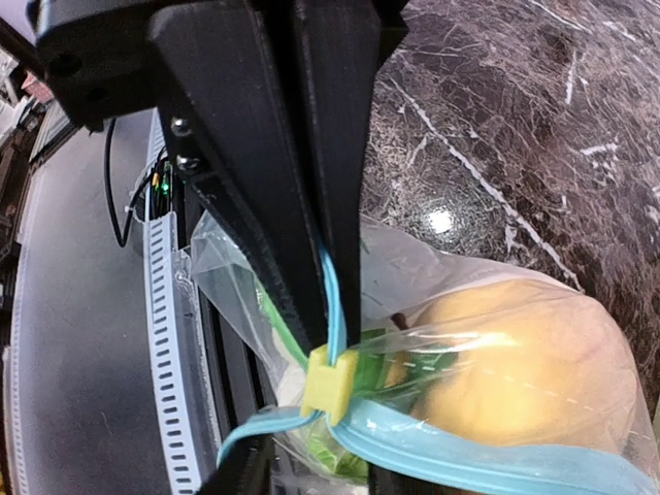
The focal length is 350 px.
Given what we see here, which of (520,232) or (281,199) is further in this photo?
(520,232)

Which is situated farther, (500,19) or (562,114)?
(500,19)

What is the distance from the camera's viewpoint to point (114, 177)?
0.44 meters

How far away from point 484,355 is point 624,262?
0.22 metres

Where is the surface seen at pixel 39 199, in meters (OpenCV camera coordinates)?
(-0.549, -0.095, 0.537)

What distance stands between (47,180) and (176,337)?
520 millimetres

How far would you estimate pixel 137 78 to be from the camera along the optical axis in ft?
0.23

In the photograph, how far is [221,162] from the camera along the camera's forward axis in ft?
0.20

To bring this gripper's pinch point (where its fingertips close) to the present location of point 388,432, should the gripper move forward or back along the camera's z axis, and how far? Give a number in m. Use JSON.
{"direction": "back", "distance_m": 0.031}

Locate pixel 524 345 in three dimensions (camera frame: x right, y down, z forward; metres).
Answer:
(0.047, 0.023, 0.070)

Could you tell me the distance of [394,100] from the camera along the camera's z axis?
31.1cm

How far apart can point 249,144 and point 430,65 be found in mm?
327

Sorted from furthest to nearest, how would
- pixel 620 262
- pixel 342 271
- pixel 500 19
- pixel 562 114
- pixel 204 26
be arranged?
pixel 500 19 > pixel 562 114 > pixel 620 262 > pixel 342 271 > pixel 204 26

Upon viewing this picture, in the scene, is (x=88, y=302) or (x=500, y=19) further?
(x=88, y=302)

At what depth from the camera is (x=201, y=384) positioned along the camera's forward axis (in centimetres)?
27.5

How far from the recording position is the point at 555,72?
0.853ft

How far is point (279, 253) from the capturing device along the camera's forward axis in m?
0.07

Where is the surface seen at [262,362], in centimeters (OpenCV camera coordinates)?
(-4.5, 8.9, 26.4)

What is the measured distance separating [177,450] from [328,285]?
285mm

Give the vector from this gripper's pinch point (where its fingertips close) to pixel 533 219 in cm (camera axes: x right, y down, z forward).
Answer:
(15.8, -7.3, 13.5)

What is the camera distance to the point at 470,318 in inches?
3.24

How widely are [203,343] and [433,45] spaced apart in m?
0.37

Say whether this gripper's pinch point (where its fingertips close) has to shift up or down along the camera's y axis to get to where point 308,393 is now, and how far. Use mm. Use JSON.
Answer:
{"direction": "up", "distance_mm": 24}

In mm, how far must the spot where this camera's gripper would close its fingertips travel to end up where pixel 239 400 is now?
190

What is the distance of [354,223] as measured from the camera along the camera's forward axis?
0.07 metres

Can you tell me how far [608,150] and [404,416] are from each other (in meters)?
0.30

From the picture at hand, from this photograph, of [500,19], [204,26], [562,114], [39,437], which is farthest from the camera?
[39,437]
